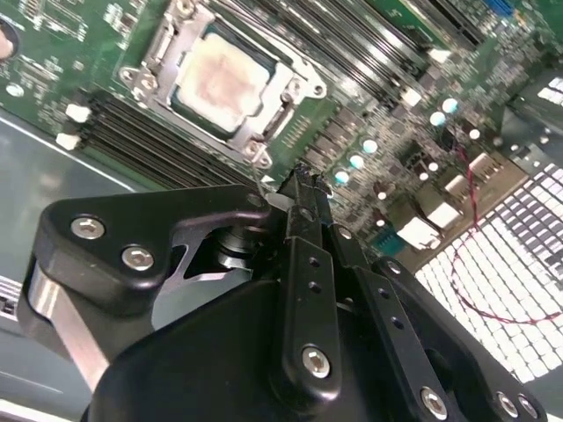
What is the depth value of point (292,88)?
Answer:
19.5 centimetres
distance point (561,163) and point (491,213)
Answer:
4.1 centimetres
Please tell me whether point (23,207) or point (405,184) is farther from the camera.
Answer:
point (405,184)
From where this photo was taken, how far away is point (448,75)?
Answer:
19.4 centimetres
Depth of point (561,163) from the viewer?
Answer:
17.8 centimetres
